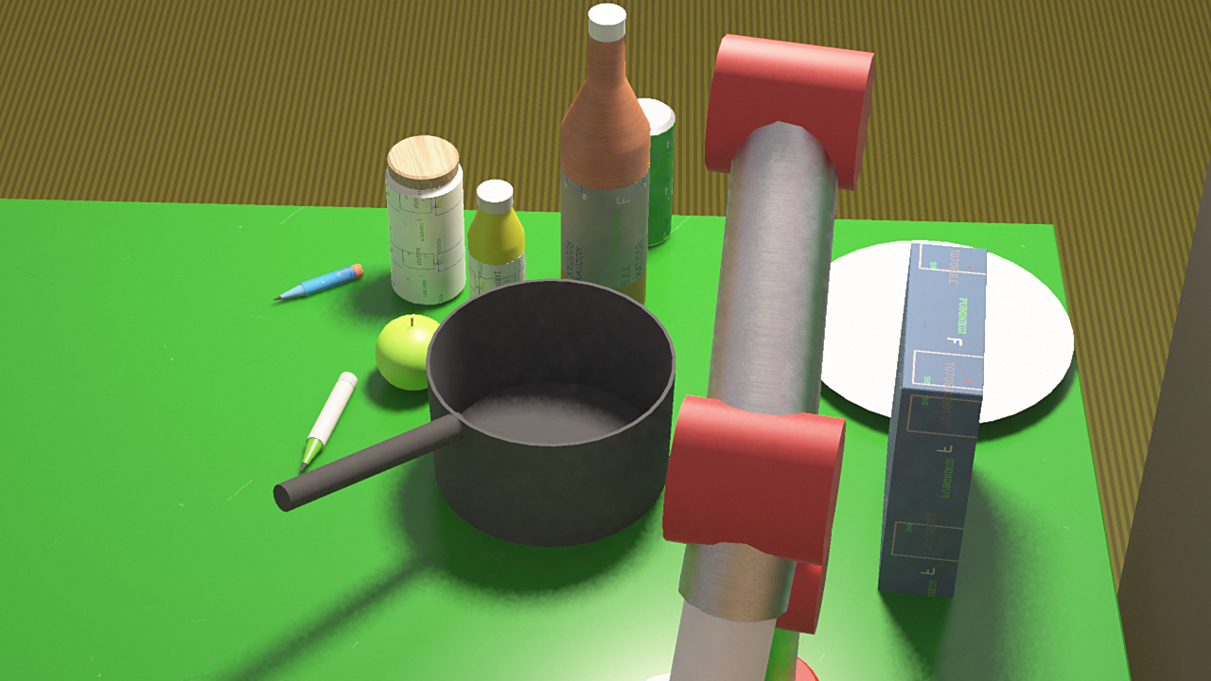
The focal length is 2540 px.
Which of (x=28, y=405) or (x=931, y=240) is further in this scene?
(x=931, y=240)

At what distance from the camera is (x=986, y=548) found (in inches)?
80.07

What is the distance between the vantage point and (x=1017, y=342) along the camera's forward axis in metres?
2.211

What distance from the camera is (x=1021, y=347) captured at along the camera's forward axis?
220.5cm

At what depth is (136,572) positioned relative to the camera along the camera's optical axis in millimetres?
2003

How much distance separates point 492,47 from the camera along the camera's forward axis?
13.191 ft

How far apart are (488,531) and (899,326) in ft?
1.421

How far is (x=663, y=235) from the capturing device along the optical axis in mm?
2309

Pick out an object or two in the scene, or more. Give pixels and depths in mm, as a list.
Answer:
- marker (329,416): 2118 mm
- pot (535,392): 2159 mm

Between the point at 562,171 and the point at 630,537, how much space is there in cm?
32.8

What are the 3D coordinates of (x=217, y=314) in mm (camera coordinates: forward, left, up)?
(2236, 342, 23)

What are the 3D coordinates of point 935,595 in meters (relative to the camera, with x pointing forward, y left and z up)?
(1.992, -0.259, -0.200)

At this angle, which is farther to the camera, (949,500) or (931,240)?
(931,240)

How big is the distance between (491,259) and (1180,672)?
77.2cm

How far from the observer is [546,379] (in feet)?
7.109

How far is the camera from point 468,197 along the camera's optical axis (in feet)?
12.254

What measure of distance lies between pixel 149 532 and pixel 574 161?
46.4 cm

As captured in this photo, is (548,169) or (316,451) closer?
(316,451)
